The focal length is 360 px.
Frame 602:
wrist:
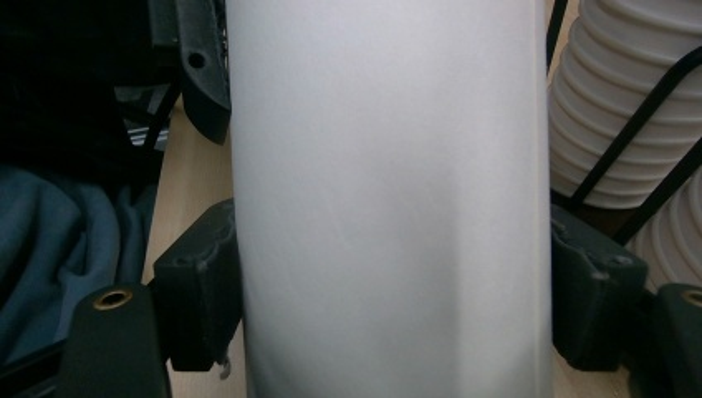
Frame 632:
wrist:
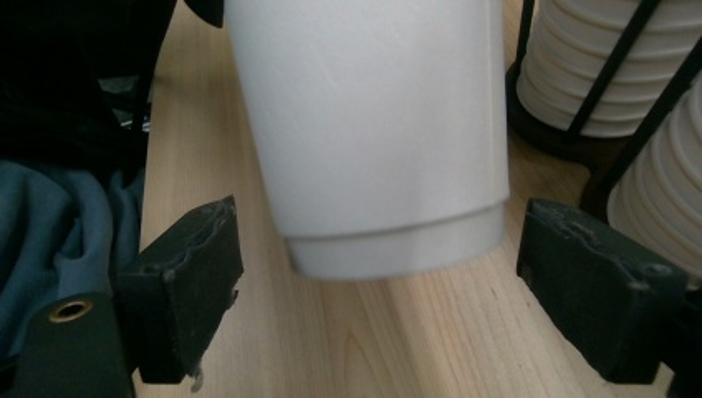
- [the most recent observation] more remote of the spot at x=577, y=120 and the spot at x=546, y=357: the spot at x=577, y=120
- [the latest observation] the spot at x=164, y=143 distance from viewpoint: 0.29m
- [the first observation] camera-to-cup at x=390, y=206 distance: 0.06m
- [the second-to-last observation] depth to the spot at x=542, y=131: 0.07m
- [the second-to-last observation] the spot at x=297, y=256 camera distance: 0.06m
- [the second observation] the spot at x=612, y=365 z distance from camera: 0.07m
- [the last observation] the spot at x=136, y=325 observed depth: 0.07m
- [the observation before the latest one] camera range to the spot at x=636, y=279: 0.06m
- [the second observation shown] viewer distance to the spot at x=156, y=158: 0.29m
